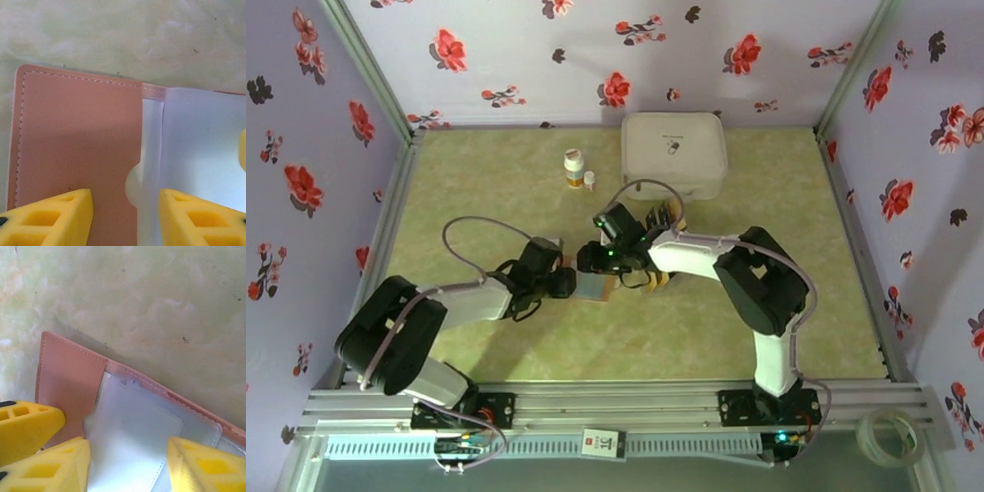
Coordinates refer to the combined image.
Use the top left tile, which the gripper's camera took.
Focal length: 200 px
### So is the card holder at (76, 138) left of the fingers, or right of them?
left

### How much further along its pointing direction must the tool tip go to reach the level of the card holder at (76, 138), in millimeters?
10 mm

